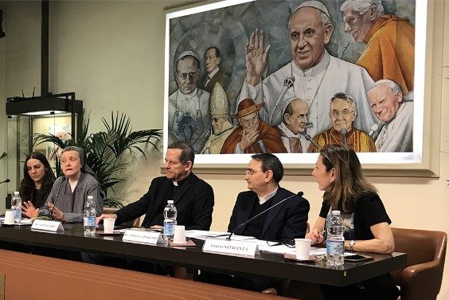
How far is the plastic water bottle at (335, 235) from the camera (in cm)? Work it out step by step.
Opposite edges: (335, 210), (335, 267)
Physical size across the line of sight ≈ 21.9 cm
Size in the image = 267 − 210 = 57 px
Focal length ≈ 530 px
Distance = focal length × physical size / size in the image = 530 × 21.9 / 57 = 203.6 cm
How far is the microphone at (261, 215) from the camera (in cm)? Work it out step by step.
Opposite edges: (228, 239), (303, 192)
Physical size across the line of sight ≈ 44.0 cm
Size in the image = √((303 − 228)² + (239 − 192)²) = 89 px
Distance = focal length × physical size / size in the image = 530 × 44.0 / 89 = 262.0 cm
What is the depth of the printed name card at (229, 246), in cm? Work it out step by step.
Opposite edges: (202, 245), (257, 249)
Physical size across the line of sight ≈ 23.2 cm
Size in the image = √((257 − 202)² + (249 − 245)²) = 55 px
Distance = focal length × physical size / size in the image = 530 × 23.2 / 55 = 223.6 cm
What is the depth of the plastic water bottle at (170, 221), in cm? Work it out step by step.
Opposite edges: (171, 200), (169, 241)
Physical size across the line of sight ≈ 20.4 cm
Size in the image = √((171 − 169)² + (241 − 200)²) = 41 px
Distance = focal length × physical size / size in the image = 530 × 20.4 / 41 = 263.7 cm
